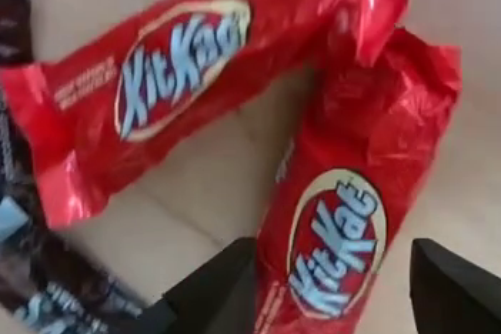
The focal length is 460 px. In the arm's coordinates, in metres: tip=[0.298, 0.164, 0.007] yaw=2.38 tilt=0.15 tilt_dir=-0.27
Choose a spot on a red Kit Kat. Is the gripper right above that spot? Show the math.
Red Kit Kat: pixel (337, 239)
Where the gripper would land: (344, 265)
Error right in the image ≈ -0.001 m
Error up in the image ≈ 0.011 m
Image right, in the arm's axes = (cos(yaw), sin(yaw)) = (cos(2.38), sin(2.38)) = (-0.724, 0.690)
Image up, in the arm's axes = (-sin(yaw), cos(yaw)) = (-0.690, -0.724)
Move = error right * image right + error up * image up = -0.001 * (-0.724, 0.690) + 0.011 * (-0.690, -0.724) = (-0.007, -0.009) m
New position = tip + move = (0.298, 0.164) + (-0.007, -0.009) = (0.291, 0.155) m
Length of the move = sqrt((-0.007)^2 + (-0.009)^2) = 0.011 m
Lined up (within 0.02 m)? 0.011 < 0.02, so yes
